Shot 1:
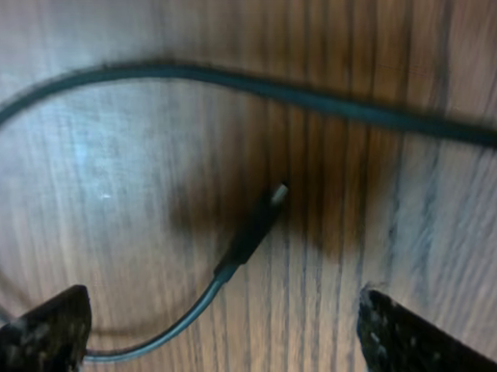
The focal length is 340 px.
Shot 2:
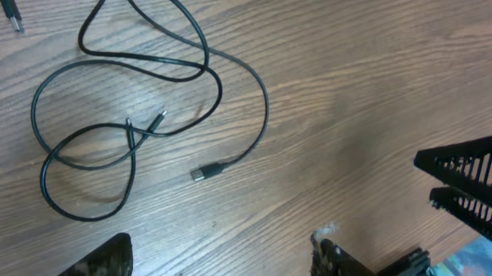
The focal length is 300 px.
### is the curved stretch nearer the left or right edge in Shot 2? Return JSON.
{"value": "left"}

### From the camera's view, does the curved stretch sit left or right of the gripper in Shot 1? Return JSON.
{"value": "right"}

